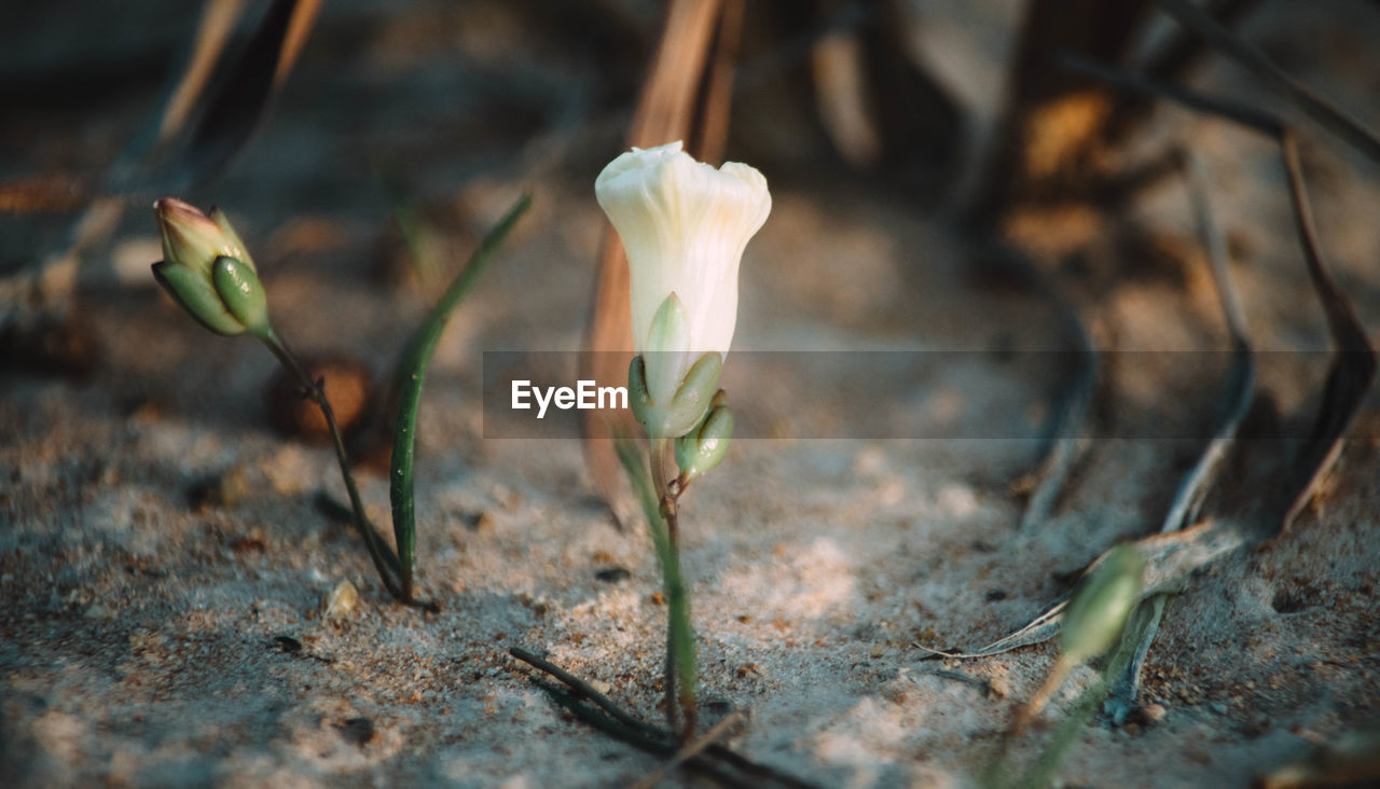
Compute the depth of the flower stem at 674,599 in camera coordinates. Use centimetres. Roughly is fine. Approx. 10 centimeters
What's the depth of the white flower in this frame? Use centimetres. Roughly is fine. Approx. 11 centimeters
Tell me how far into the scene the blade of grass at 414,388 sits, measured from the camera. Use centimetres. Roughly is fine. Approx. 12 centimeters
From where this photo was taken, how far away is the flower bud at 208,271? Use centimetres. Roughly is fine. Approx. 11 centimeters
